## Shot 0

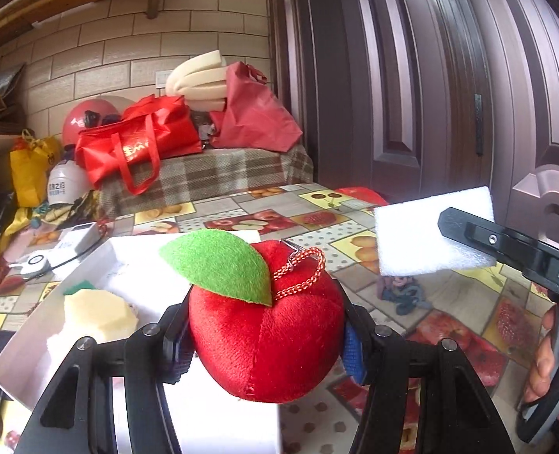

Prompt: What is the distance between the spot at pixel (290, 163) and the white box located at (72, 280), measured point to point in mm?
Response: 710

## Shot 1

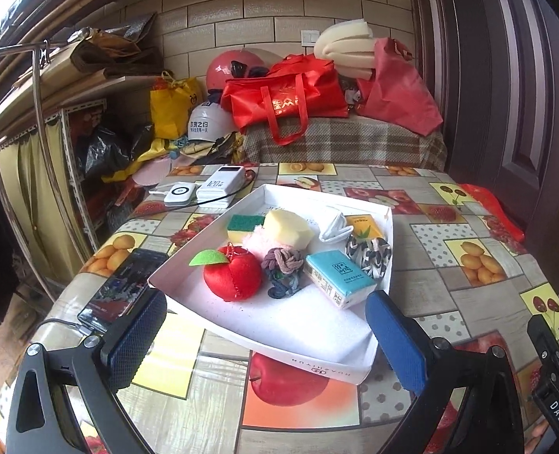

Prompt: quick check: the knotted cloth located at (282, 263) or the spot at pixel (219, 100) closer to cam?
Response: knotted cloth located at (282, 263)

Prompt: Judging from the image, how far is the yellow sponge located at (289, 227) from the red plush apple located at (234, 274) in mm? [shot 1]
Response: 88

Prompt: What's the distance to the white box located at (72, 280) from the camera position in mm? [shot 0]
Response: 215

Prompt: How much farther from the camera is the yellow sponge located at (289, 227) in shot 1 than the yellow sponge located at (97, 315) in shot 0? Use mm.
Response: 159

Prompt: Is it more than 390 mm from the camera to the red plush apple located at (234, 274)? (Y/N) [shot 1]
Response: N

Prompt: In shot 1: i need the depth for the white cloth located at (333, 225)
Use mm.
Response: 301

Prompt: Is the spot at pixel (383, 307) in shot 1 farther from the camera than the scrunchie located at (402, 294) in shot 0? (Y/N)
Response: N

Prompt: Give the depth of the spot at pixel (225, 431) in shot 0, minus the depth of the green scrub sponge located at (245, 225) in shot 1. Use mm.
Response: -241

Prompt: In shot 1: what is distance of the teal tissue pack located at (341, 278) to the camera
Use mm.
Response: 234

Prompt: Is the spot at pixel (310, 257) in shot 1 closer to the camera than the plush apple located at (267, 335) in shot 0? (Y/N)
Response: N

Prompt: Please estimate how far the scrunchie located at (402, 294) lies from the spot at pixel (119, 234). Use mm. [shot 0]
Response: 525

